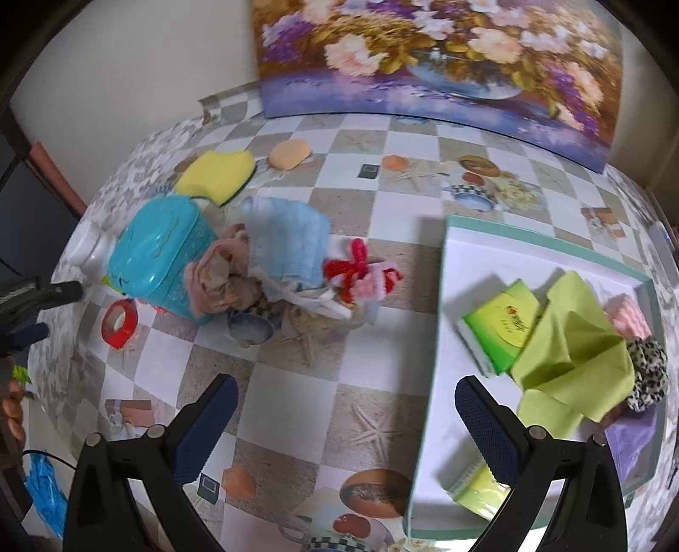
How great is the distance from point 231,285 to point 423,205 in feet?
0.609

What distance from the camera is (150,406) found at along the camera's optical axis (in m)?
0.179

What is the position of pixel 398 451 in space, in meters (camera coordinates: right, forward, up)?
(0.037, 0.152, -0.103)

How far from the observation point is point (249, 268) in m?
0.179

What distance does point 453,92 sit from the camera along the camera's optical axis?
0.253 m

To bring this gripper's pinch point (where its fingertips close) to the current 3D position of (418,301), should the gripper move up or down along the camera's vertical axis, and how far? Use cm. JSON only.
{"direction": "up", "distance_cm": 3.5}

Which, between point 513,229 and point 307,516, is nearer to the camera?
point 307,516

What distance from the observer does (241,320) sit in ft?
0.671

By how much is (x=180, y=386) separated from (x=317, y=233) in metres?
0.178

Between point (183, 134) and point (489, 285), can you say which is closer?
point (489, 285)

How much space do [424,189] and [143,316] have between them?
0.324 meters

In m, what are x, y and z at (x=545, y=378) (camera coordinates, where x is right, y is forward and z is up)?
(0.151, 0.145, -0.059)

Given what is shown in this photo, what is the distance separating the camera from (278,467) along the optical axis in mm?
155

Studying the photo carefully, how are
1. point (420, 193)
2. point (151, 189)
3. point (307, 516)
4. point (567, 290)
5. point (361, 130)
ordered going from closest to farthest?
point (307, 516) < point (567, 290) < point (420, 193) < point (361, 130) < point (151, 189)

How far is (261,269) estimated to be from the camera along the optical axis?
178 mm

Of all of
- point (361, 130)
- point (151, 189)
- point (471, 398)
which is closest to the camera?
point (471, 398)

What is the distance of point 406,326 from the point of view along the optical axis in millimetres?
187

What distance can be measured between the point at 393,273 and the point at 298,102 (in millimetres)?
332

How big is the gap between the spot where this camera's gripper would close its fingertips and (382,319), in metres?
0.071

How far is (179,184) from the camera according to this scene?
0.851 feet

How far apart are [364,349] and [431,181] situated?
18.6 centimetres

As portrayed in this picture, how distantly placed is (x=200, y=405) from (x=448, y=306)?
172 millimetres

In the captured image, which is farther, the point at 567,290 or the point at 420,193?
the point at 420,193

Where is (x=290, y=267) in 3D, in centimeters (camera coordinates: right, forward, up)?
(-3.9, 18.5, 2.3)

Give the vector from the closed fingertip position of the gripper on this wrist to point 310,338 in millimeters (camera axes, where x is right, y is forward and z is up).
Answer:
(-26, 63, 7)

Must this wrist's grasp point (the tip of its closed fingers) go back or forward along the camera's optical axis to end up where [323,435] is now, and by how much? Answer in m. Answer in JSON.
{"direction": "forward", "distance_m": 0.033}

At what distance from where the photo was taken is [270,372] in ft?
0.605
